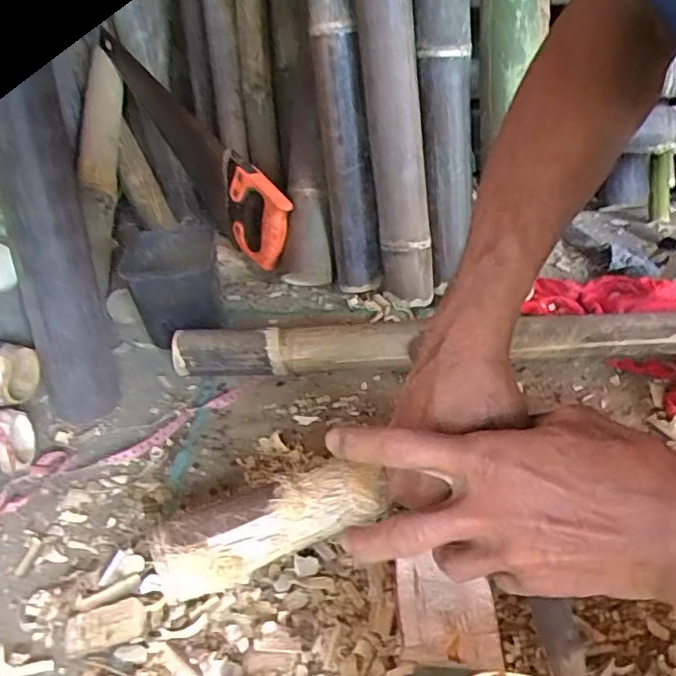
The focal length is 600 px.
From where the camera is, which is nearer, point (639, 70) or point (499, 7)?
point (639, 70)

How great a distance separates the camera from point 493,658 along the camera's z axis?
0.420 m

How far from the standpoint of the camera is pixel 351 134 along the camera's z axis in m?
0.797

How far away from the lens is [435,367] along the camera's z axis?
1.115ft

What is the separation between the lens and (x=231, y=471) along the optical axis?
60.7 centimetres

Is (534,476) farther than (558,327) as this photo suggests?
No

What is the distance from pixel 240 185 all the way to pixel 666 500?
70.0cm

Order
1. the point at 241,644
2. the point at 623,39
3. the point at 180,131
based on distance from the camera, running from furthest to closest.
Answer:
the point at 180,131 > the point at 241,644 > the point at 623,39

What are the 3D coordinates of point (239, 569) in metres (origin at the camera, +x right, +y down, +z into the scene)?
(-0.077, 0.182, 0.474)

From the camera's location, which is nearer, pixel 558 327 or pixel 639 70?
pixel 639 70

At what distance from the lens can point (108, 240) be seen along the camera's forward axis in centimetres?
86.7

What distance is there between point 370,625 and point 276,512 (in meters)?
0.116

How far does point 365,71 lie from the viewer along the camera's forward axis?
0.764 metres

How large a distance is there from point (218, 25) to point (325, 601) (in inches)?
34.15

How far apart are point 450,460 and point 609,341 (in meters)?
0.429

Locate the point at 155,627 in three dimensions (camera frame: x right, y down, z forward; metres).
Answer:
(-0.147, 0.233, 0.485)

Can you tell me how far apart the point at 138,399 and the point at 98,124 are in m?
0.464

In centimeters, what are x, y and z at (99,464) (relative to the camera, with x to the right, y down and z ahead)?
(-25.1, 13.3, 63.2)

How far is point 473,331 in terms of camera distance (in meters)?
0.329

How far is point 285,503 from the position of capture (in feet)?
1.633

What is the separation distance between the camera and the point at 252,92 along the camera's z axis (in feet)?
3.230

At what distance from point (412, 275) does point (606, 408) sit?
28.6 cm

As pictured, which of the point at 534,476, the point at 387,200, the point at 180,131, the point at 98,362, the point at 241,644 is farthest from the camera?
the point at 180,131
